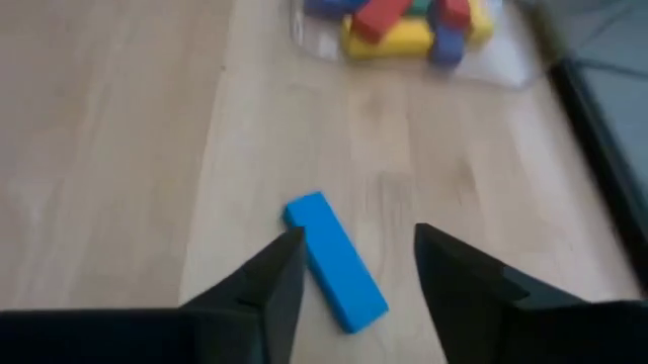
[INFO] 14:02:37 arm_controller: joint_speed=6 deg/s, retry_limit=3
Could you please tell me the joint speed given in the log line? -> The joint speed is 6 deg/s.
Taking 5 inches as the threshold, is pixel <522, 191> beyond it from the camera? Write 1 for yes and 0 for no. -> 1
How far does pixel <137, 115> lie from the point of view of this shot? Measure in inches. -> 7.9 inches
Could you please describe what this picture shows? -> A bright blue rectangular block lies on a light wooden surface between two dark gripper fingers, with a clear container of colourful blocks blurred in the background.
Can you tell how far the flat light-blue wooden bar at <334, 262> is from the camera? Measure in inches. -> 6.9 inches
depth from camera for pixel <256, 131>
Measure in inches. -> 8.4 inches
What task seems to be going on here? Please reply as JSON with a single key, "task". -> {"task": "picking up a blue block from a wooden surface"}
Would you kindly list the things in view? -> Blue block, gripper fingers, wooden surface, container of colourful blocks
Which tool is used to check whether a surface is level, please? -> A spirit level
